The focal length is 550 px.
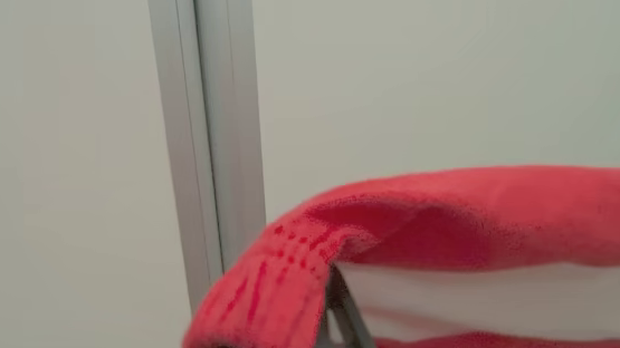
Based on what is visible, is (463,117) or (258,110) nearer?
(258,110)

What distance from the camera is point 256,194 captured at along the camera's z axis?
16.95 inches

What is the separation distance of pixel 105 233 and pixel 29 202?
5.2 cm

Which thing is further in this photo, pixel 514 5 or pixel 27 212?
pixel 514 5

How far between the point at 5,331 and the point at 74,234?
7.9cm

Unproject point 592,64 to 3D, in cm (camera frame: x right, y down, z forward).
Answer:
(29.4, -11.4, 58.1)

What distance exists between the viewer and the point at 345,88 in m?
0.450

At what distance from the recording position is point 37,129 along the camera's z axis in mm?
341

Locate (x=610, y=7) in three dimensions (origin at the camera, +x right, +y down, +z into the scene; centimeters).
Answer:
(30.5, -16.9, 57.2)

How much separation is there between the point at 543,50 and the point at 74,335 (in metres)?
0.486

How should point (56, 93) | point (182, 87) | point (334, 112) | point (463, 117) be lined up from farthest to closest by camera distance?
1. point (463, 117)
2. point (334, 112)
3. point (182, 87)
4. point (56, 93)

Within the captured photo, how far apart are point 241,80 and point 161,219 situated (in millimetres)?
116

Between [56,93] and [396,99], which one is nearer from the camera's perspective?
[56,93]

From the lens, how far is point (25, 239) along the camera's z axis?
34.8 centimetres

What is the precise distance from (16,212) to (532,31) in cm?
46.4

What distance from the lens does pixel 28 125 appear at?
33.9 centimetres

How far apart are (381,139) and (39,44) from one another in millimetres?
268

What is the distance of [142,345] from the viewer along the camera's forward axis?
0.406 meters

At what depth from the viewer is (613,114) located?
0.614 metres

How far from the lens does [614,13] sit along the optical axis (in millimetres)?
577

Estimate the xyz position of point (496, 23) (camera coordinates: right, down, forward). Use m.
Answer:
(0.168, -0.134, 0.508)

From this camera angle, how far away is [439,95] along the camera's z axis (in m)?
0.494

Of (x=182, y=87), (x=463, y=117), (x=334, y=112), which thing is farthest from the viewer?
(x=463, y=117)
